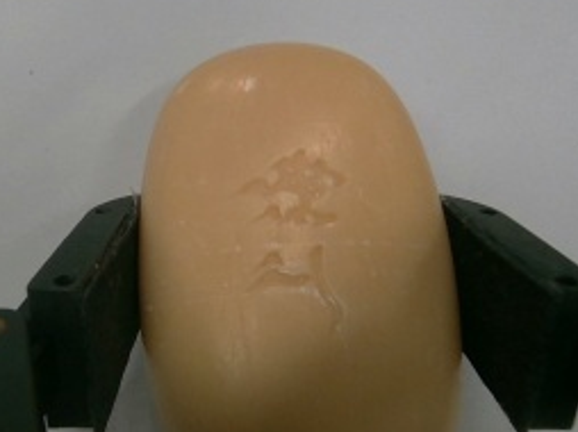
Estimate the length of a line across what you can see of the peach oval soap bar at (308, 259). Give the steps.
Real size ≈ 5.2 cm
Edge pixels: (142, 259), (449, 259)
Size in the image = 449 - 142 = 307 px
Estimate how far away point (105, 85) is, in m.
0.13
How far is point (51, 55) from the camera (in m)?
0.13
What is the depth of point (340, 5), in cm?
13.7
